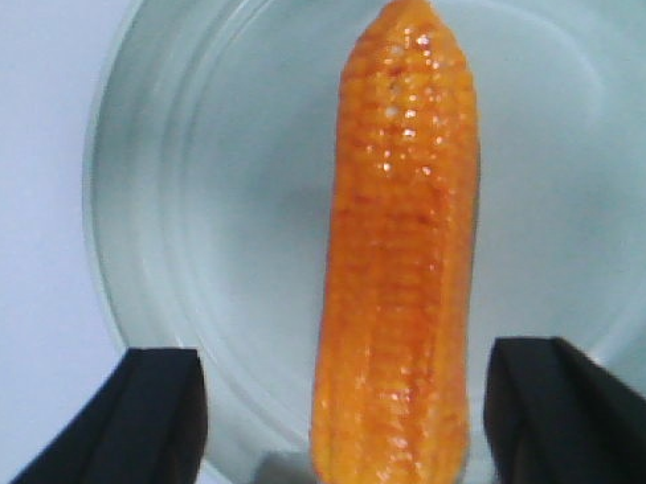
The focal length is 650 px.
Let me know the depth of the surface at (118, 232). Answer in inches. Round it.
8 inches
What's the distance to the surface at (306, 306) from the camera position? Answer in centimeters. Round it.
20 centimeters
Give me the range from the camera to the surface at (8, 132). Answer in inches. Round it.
9 inches
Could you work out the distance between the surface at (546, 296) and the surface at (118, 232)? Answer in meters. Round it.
0.12 meters
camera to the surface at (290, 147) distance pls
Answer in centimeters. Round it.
19 centimeters
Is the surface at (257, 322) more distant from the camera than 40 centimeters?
No
